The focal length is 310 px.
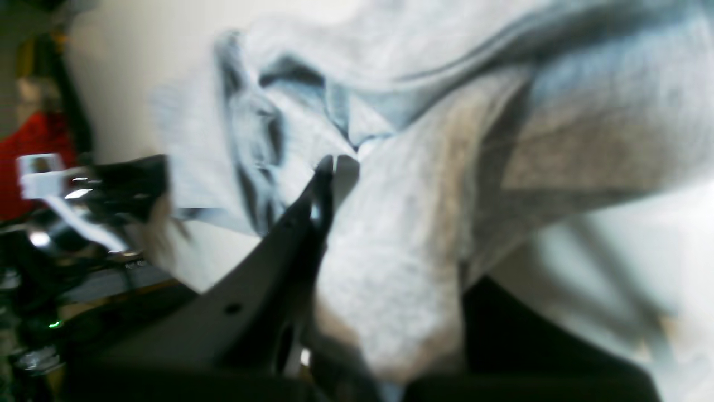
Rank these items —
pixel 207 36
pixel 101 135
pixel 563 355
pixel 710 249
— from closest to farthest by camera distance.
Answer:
pixel 563 355 < pixel 710 249 < pixel 207 36 < pixel 101 135

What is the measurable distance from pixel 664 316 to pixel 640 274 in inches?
0.68

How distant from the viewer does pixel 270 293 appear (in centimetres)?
6.1

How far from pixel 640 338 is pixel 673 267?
0.102ft

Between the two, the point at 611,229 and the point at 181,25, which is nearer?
the point at 611,229

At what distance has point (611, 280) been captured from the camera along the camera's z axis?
0.12 metres

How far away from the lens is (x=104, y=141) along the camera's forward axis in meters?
0.61

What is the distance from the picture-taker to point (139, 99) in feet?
1.48

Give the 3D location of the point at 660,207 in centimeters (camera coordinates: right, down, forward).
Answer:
(10.8, 0.2, 10.8)

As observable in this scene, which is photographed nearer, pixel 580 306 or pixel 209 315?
pixel 209 315

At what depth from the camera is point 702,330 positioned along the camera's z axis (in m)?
0.11

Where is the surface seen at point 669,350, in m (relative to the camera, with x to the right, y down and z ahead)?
(0.119, 0.057, 0.114)

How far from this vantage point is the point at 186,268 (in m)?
0.43

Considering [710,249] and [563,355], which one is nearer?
[563,355]

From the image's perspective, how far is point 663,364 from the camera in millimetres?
115

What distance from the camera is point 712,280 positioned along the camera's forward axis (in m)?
0.11

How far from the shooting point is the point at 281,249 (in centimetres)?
7.4

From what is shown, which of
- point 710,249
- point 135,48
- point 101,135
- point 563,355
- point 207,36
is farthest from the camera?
point 101,135

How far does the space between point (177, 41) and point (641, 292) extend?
0.45 m

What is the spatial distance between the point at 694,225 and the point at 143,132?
1.901ft

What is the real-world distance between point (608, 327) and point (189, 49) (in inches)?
16.44

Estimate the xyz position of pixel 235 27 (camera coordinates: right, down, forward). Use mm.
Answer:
(-111, -158, 275)

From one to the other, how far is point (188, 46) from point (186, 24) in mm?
22
